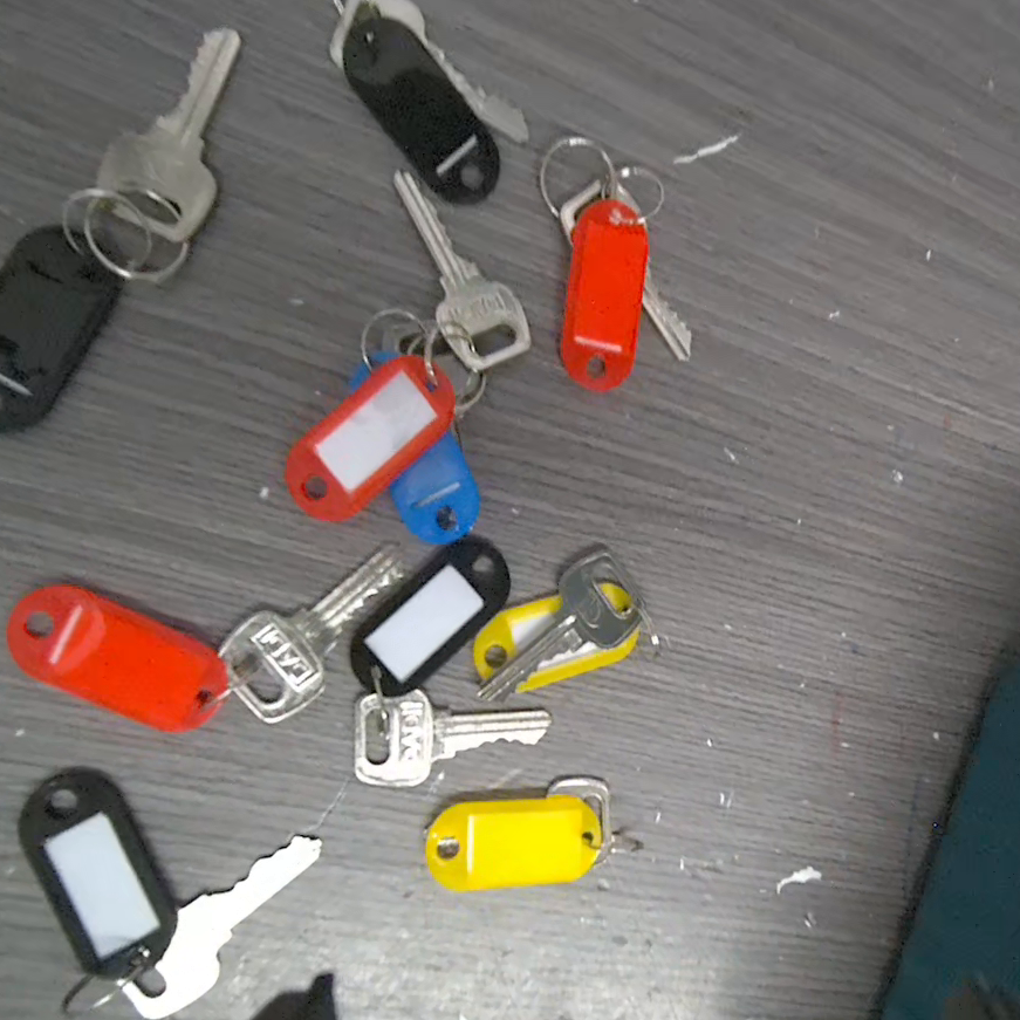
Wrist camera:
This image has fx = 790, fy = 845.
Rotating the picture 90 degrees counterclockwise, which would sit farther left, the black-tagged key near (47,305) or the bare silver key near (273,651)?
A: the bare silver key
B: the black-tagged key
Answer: B
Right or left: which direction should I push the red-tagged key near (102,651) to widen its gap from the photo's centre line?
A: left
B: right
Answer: A
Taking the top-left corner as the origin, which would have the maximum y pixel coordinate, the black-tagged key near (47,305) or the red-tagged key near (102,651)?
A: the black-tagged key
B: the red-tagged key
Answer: B
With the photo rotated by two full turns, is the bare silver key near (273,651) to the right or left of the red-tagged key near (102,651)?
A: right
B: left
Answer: A
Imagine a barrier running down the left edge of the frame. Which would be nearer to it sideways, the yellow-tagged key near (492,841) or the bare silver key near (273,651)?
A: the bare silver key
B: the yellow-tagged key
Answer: A
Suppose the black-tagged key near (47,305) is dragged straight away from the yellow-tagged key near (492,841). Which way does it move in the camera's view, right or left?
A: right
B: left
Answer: B
